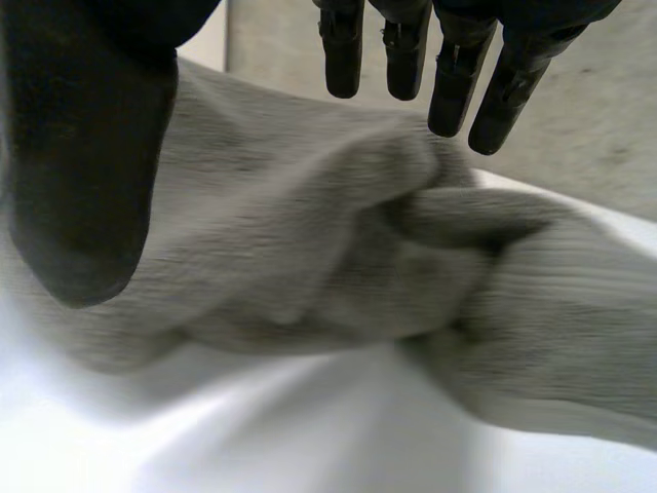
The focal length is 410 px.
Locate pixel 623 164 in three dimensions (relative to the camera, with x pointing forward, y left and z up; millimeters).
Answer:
(547, -408, 107)

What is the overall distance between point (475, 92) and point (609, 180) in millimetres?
230

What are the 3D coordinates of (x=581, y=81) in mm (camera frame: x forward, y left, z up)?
(549, -352, 221)

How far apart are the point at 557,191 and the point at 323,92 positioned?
45.7 centimetres

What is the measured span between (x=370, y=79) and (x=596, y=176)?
0.40 meters

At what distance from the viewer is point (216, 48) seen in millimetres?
877

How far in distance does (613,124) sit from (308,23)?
54.8 centimetres

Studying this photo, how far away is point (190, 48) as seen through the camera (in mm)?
834

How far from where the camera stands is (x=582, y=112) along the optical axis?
55.8 cm

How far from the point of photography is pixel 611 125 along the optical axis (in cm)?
54.3

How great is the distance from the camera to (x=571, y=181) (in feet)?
1.94

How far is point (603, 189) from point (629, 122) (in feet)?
0.30

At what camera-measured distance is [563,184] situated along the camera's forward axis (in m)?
0.60

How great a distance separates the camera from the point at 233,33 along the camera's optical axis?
891mm

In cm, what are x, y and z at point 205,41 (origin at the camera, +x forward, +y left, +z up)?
(85.0, 25.2, 42.6)

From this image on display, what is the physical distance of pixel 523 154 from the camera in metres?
0.62

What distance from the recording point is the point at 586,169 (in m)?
0.57
